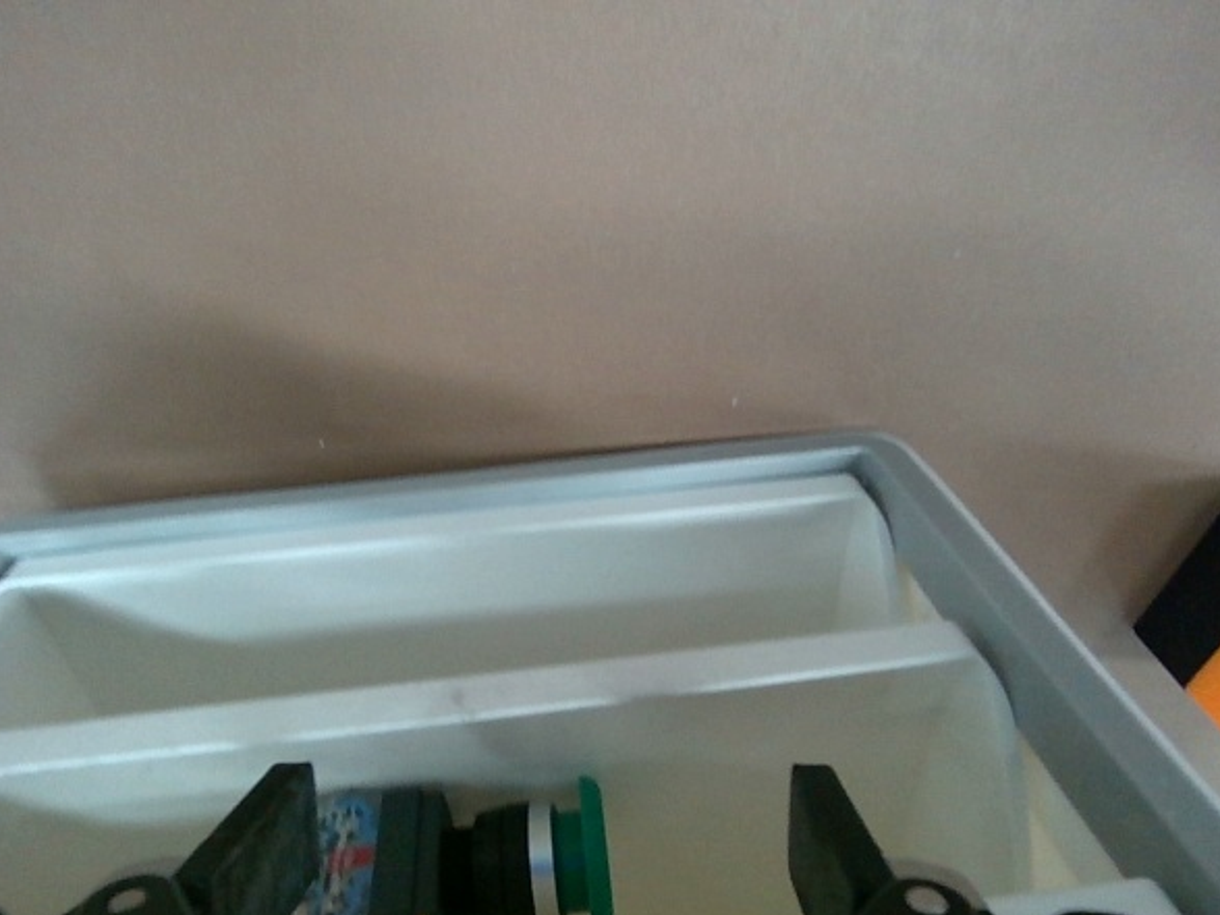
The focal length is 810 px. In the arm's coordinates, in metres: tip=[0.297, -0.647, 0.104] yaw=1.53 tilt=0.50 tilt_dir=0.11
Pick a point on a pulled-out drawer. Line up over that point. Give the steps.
Pulled-out drawer: pixel (453, 498)
Where the gripper would land: (550, 732)
Gap right in the picture ≈ -0.025 m
Gap up in the picture ≈ 0.016 m
Picture right, in the arm's axes = (cos(yaw), sin(yaw)) = (cos(1.53), sin(1.53)) = (0.041, 0.999)
Picture up, in the arm's axes = (-sin(yaw), cos(yaw)) = (-0.999, 0.041)
Move = gap right × picture right + gap up × picture up = -0.025 × (0.041, 0.999) + 0.016 × (-0.999, 0.041) = (-0.017, -0.024) m
Target = tip + move = (0.297, -0.647) + (-0.017, -0.024) = (0.280, -0.671) m
Length of the move = √((-0.017)² + (-0.024)²) = 0.029 m
Lined up before moving (within 0.02 m)? 0.029 ≥ 0.02, so no
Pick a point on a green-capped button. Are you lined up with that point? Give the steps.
Green-capped button: pixel (536, 872)
Where the gripper would land: (550, 732)
Gap right in the picture ≈ -0.005 m
Gap up in the picture ≈ -0.024 m
Picture right, in the arm's axes = (cos(yaw), sin(yaw)) = (cos(1.53), sin(1.53)) = (0.041, 0.999)
Picture up, in the arm's axes = (-sin(yaw), cos(yaw)) = (-0.999, 0.041)
Move = gap right × picture right + gap up × picture up = -0.005 × (0.041, 0.999) + (-0.024) × (-0.999, 0.041) = (0.024, -0.006) m
Target = tip + move = (0.297, -0.647) + (0.024, -0.006) = (0.321, -0.653) m
Length of the move = √(0.024² + (-0.006)²) = 0.025 m
Lined up (within 0.02 m)? 0.025 ≥ 0.02, so no
